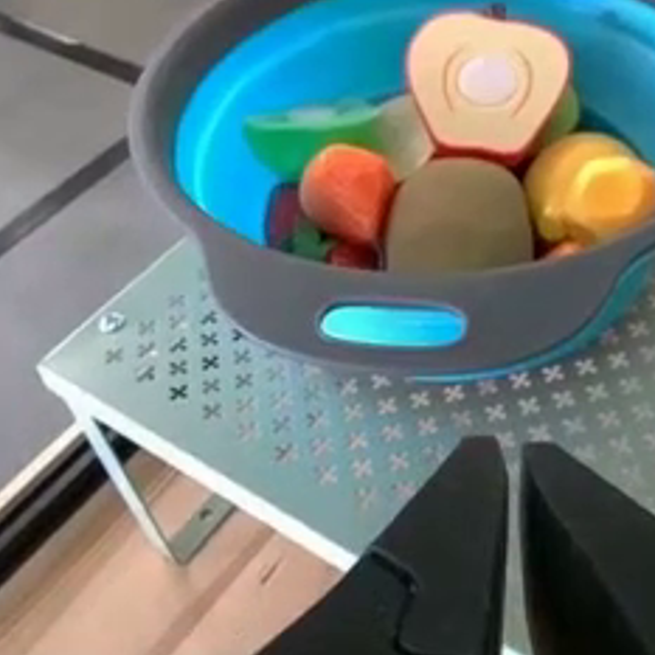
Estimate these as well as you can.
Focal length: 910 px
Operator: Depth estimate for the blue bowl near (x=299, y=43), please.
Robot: 13.4in.
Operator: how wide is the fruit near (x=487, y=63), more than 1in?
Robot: Yes.
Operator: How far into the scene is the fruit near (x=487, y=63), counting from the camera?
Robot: 12.2in.
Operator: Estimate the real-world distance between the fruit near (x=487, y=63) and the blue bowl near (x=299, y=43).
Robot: 3.0in.
